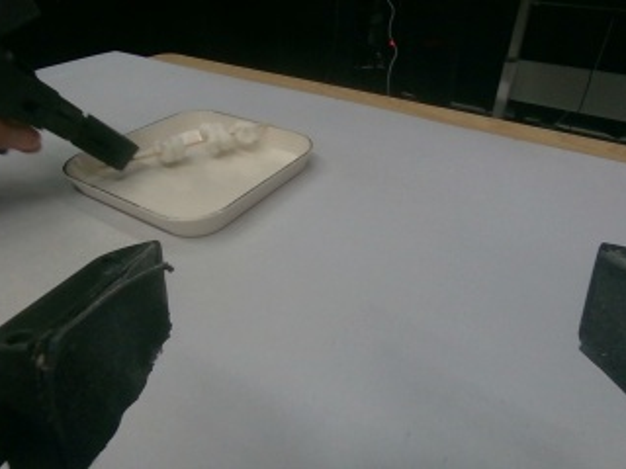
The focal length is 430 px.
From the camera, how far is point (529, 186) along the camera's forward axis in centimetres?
32.7

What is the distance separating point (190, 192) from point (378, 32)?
177.0cm

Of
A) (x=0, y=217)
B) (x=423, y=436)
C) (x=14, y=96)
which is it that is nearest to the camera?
(x=423, y=436)

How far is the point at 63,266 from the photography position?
25.6cm

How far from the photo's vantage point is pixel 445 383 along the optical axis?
18.8cm

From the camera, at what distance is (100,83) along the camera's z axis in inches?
21.27

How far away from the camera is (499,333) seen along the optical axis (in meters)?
0.211

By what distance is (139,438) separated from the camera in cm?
17.1

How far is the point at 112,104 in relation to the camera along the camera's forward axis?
47.7 cm

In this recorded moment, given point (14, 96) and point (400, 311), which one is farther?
point (14, 96)

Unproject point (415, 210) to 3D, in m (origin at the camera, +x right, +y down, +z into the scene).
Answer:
(0.074, -0.018, 0.302)

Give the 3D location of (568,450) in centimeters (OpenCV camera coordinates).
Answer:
(10.1, 8.5, 16.3)

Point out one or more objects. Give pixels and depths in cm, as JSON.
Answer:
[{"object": "stick", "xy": [194, 139], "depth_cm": 39.3}]

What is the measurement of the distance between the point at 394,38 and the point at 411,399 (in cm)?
190.0

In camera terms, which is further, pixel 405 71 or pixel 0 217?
pixel 405 71

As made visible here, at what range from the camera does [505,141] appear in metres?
0.395

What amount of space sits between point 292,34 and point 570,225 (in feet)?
5.202

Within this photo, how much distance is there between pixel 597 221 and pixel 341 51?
154.6 centimetres
